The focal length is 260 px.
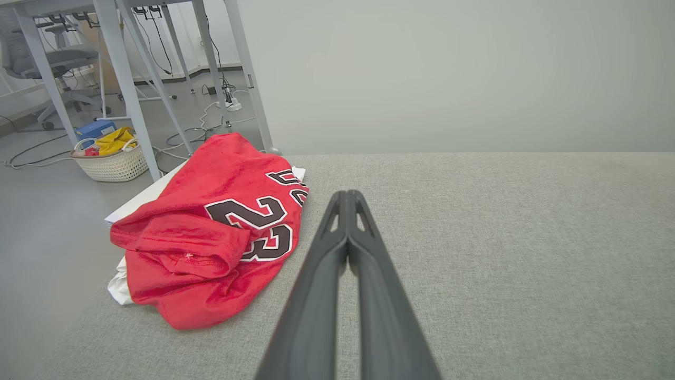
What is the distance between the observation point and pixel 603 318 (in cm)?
20.4

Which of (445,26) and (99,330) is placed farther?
(445,26)

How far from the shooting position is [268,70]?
25.14 inches

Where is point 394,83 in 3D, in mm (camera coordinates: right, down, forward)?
(136, -233, 609)

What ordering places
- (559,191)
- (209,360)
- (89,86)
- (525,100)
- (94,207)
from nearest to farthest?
1. (209,360)
2. (559,191)
3. (525,100)
4. (94,207)
5. (89,86)

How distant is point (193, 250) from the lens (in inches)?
10.29

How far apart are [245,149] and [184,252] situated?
0.474 ft

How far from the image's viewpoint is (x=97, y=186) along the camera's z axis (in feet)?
3.838

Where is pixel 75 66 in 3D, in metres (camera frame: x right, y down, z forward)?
(-1.944, -0.861, 1.818)

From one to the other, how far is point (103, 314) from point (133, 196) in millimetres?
1024

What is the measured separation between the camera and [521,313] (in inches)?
8.50

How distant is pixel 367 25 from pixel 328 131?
0.271 meters

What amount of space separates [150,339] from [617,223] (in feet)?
1.659

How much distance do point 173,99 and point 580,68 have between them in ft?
8.555

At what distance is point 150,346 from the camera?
228mm

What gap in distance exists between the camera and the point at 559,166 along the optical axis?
1.277ft

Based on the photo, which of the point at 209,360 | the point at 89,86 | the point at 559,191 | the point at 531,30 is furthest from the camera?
the point at 89,86

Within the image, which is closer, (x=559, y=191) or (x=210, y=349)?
(x=210, y=349)

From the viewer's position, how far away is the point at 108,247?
843mm

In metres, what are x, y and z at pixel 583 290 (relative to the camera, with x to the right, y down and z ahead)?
(0.224, 0.099, 0.223)

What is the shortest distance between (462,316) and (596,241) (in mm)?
180

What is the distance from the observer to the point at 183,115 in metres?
1.844

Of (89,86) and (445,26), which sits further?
(89,86)
